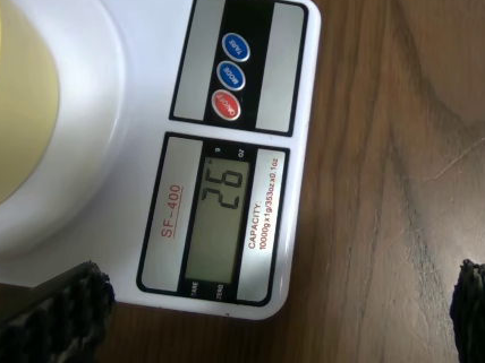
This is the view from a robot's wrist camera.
How far to the side of the end effector does the display seen at (226,172) lie? Answer in cm. Count right as positive. -2.5
What's the approach distance from the fingertips to the display seen at (226,172)? Answer in cm. 7.2
In which lateral direction, left or right, does the scale seen at (158,197) sit relative to the gripper? left
